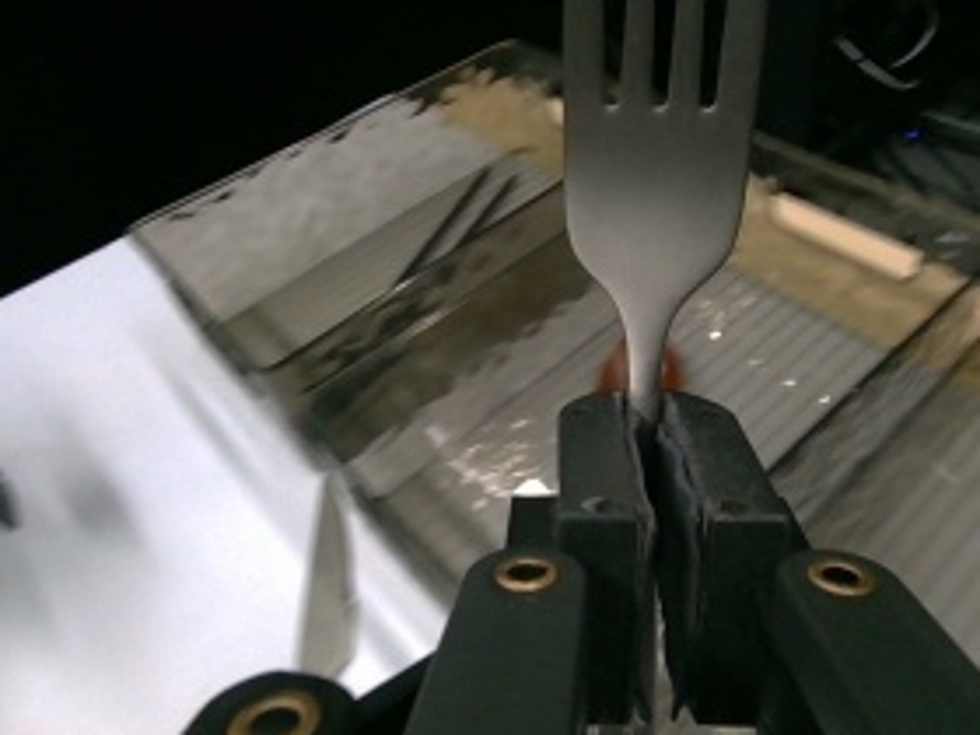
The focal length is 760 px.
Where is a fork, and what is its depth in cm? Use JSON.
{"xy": [652, 155], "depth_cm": 9.3}
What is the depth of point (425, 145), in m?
0.49
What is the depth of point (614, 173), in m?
0.09
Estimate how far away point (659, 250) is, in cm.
9.3
